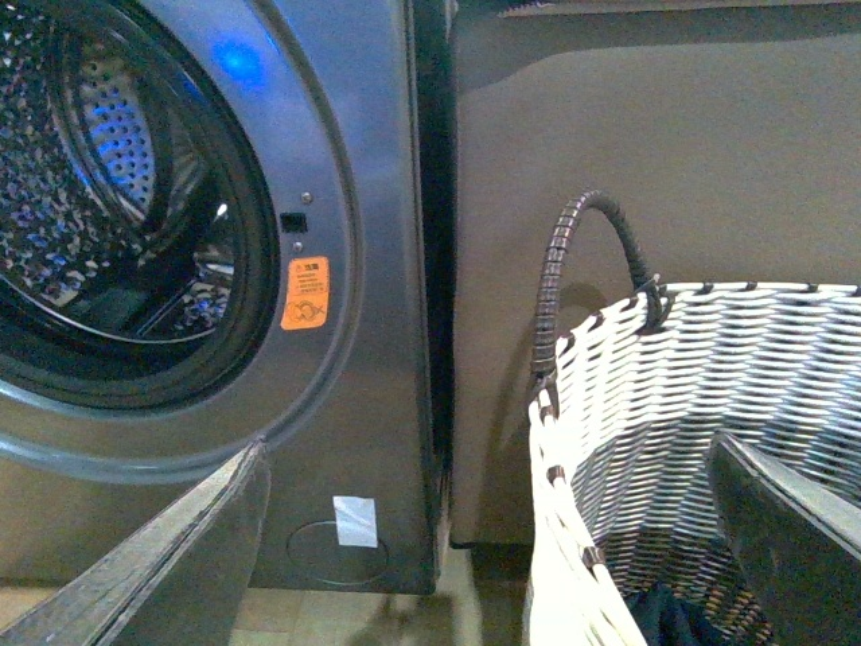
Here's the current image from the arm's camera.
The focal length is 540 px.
What's farther from the viewpoint: the white woven basket or the clothes?
The clothes are more distant.
Would you mind estimating how wide the orange sticker is (cm)?
Around 3.3 cm across.
If you measured from the camera, would the orange sticker or the dark looped handle be closer?
Looks like the dark looped handle.
How far apart are the clothes at (666,623) and the white woven basket at (700,365) in real space, point to point (cm)?
Straight line: 24.9 cm.
